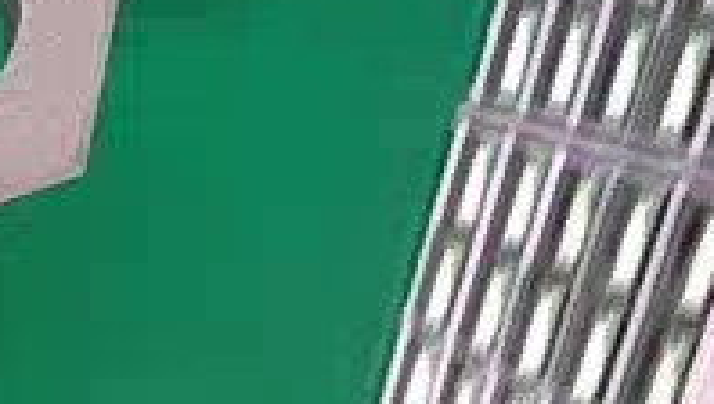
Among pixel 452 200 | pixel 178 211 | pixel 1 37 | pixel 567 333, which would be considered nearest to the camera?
pixel 1 37

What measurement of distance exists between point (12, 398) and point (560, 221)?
14.10 inches

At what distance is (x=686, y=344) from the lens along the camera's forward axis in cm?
47.5

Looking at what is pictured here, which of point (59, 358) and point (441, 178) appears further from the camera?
point (441, 178)

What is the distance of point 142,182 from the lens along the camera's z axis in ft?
1.413

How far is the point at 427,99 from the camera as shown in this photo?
1.894ft

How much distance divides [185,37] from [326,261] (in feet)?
0.654

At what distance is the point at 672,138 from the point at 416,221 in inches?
7.70

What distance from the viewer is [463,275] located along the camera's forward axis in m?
0.587

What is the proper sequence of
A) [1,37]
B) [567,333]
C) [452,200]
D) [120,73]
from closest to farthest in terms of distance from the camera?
1. [1,37]
2. [120,73]
3. [567,333]
4. [452,200]

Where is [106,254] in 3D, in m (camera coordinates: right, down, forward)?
(-0.141, 0.029, 0.428)

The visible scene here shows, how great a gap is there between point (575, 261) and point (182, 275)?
25.4 centimetres

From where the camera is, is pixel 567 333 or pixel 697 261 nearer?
pixel 697 261

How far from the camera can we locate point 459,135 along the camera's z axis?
23.58 inches

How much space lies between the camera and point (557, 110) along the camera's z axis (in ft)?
1.796

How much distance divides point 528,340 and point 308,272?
157 mm

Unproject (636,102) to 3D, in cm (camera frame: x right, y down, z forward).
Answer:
(17.4, -6.3, 50.8)

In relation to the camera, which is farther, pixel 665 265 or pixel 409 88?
pixel 409 88

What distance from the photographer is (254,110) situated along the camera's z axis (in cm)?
47.1

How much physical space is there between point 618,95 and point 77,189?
0.341m

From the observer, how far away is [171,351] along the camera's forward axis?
48.0 centimetres

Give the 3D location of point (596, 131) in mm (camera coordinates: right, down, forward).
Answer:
(155, -46, 525)

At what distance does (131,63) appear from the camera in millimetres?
405
